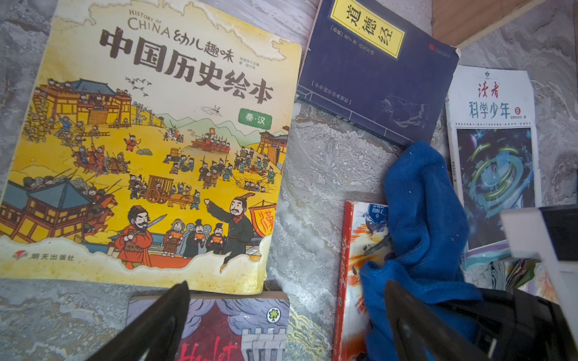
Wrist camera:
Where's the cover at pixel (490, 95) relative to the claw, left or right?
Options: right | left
right

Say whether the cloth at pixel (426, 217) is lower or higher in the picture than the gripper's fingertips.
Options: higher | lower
higher

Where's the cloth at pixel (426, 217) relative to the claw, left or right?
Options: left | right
right

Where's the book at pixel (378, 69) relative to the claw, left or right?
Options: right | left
right

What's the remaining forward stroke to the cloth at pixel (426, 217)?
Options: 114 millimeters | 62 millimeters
114 millimeters

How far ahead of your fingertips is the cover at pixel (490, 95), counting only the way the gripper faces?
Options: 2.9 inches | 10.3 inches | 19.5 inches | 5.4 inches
10.3 inches

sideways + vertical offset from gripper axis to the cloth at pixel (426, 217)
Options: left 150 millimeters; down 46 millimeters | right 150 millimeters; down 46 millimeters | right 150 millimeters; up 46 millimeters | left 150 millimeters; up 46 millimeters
right 150 millimeters; down 46 millimeters

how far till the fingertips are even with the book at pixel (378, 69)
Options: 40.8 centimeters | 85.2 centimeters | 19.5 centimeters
19.5 centimeters

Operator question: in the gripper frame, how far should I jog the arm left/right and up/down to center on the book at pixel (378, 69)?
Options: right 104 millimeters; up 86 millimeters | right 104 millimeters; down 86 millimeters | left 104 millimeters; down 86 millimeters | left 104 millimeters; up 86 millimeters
right 104 millimeters; up 86 millimeters

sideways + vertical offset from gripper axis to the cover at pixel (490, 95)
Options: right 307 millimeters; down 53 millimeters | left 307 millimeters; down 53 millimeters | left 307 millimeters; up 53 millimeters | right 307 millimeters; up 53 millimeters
right 307 millimeters; up 53 millimeters

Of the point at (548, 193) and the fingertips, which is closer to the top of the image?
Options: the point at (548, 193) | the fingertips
the point at (548, 193)

